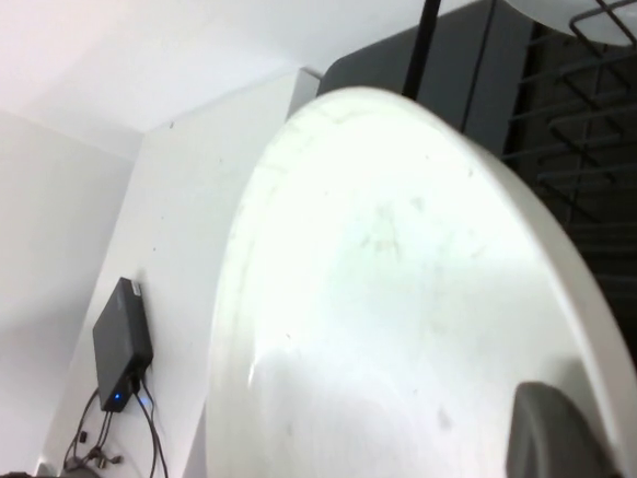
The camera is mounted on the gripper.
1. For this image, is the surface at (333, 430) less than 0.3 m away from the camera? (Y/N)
Y.
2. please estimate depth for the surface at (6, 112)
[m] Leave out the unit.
1.306
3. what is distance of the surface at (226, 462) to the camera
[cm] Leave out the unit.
24.1
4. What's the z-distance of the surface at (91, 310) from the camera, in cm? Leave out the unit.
126.0
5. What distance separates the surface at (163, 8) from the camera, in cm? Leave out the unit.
80.6
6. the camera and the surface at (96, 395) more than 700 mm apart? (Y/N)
Y.
